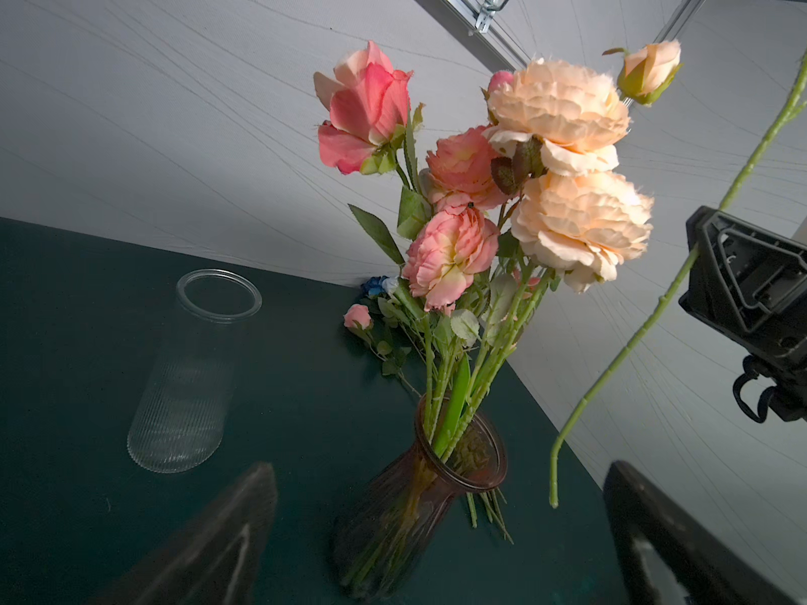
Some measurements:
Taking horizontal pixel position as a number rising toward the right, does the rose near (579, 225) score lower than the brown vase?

No.

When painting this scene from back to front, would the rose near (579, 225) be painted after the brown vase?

Yes.

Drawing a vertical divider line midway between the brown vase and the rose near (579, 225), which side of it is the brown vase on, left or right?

Left.

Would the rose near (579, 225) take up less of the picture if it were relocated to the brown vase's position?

Yes.

